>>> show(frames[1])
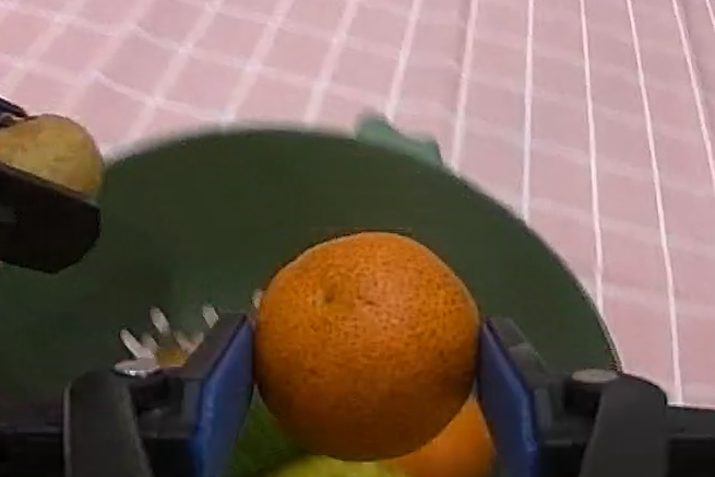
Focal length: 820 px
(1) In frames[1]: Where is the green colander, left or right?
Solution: left
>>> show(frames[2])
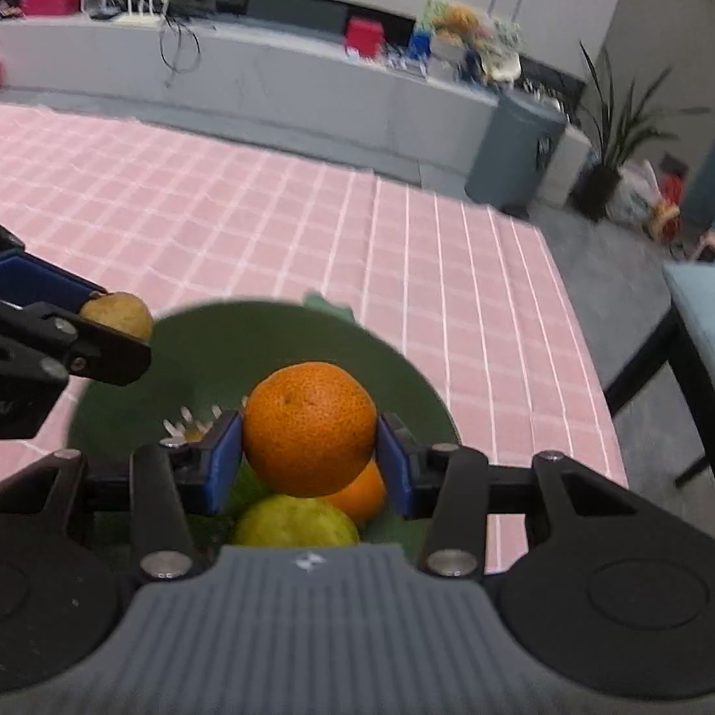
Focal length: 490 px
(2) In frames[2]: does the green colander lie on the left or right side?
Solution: left
